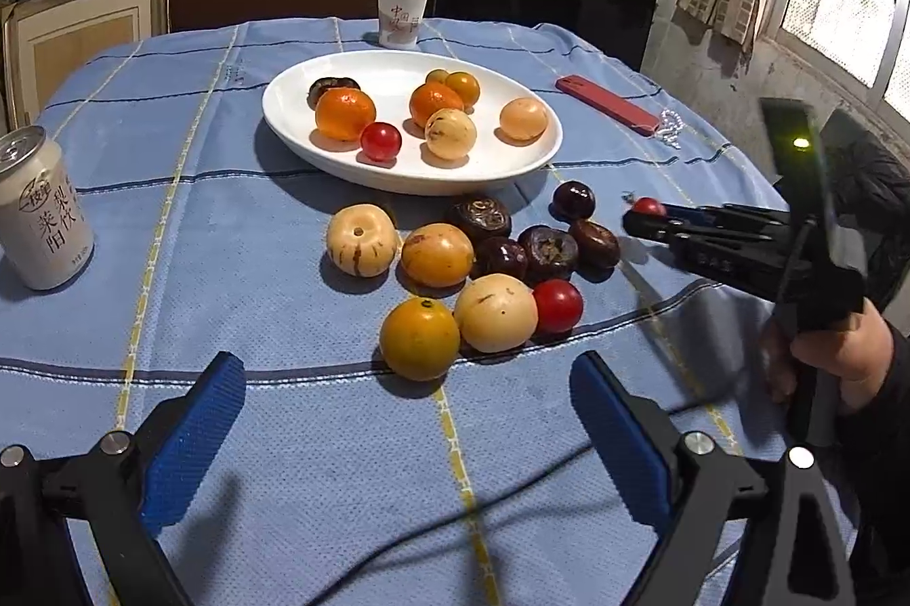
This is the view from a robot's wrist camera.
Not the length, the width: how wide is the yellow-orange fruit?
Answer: Roughly 0.037 m.
